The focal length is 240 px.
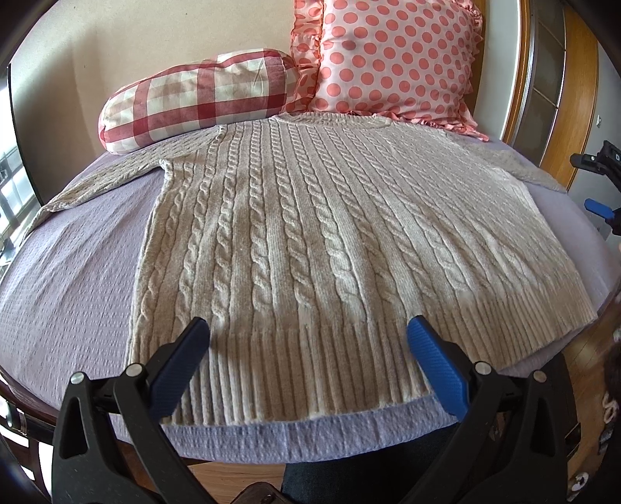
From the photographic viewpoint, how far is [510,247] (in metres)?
0.159

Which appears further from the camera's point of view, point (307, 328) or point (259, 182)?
point (259, 182)

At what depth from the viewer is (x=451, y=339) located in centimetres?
10.8

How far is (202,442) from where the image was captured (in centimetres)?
7.8

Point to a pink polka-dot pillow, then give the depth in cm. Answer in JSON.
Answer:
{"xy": [392, 62], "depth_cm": 35.1}

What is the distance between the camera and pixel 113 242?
0.168m

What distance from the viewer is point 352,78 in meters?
0.366

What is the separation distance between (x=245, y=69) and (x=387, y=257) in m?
0.417

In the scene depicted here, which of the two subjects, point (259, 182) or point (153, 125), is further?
point (153, 125)

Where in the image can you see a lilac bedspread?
[70,279]

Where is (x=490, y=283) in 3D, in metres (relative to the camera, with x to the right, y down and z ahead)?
(0.127, 0.022, 0.131)

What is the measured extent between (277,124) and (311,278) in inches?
12.88

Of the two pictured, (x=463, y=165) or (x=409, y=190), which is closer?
(x=409, y=190)

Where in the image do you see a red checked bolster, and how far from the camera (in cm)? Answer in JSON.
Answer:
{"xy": [194, 101], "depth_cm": 32.5}

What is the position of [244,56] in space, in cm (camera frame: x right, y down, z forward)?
(-12.6, -38.1, 33.0)

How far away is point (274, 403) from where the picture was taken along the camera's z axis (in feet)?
0.296

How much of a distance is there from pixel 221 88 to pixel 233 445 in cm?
47.2

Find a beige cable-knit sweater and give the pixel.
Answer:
(330, 233)

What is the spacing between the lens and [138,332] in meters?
0.102

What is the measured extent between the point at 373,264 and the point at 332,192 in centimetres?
8.7

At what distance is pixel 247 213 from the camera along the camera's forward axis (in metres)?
0.180
